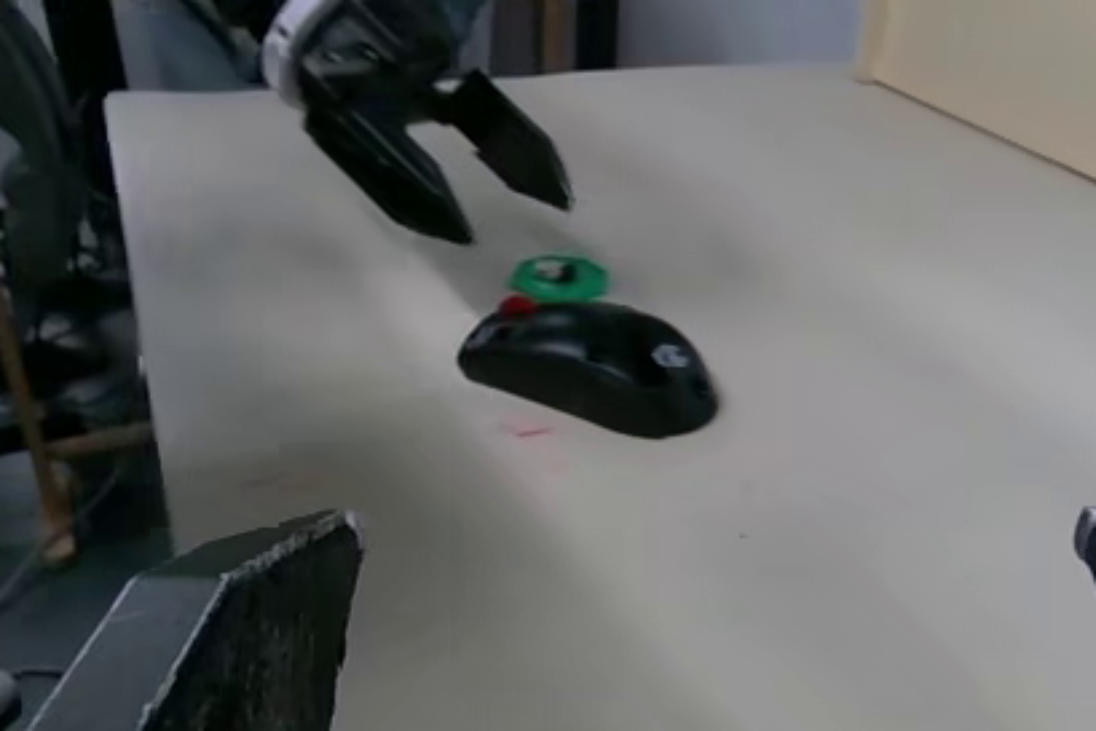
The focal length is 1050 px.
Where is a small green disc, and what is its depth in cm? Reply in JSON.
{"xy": [553, 277], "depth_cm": 48.3}
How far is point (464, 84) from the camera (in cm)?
45.5
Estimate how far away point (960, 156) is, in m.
0.735
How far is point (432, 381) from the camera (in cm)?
42.6
